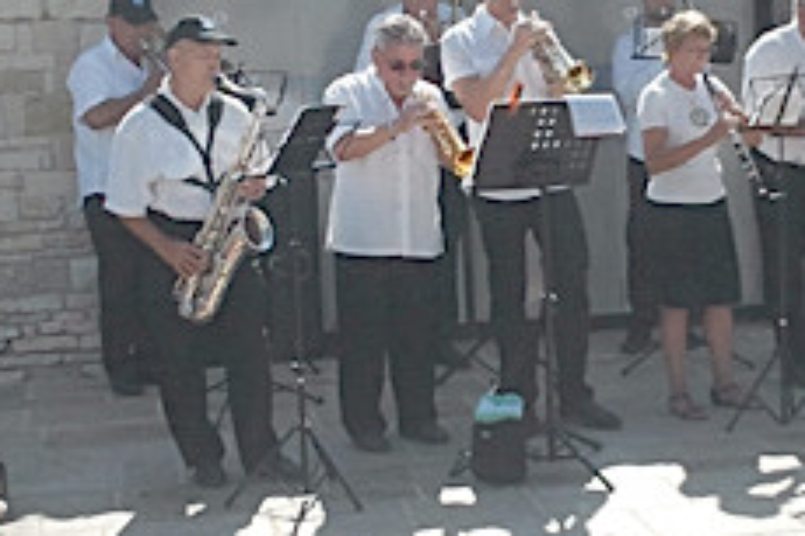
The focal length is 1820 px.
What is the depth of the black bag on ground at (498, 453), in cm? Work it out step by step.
Opposite edges: (501, 421), (501, 486)
Physical span ≈ 25.0 cm
Apparent span = 486 − 421 = 65 px
Depth = focal length × physical span ÷ apparent span = 1820 × 25.0 ÷ 65 = 700.0 cm
